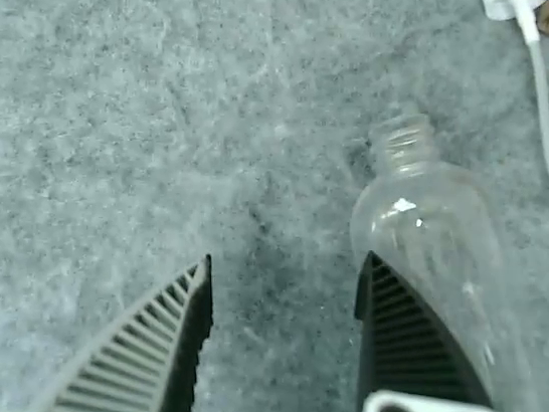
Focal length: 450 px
distance from camera to pixel <418, 405>? Give it in cm. Number only. 7.2
distance from camera to pixel <352, 169>? Give it in cm. Number only. 18.1
distance from camera to pixel <523, 316>? Give it in cm. Number only. 16.8
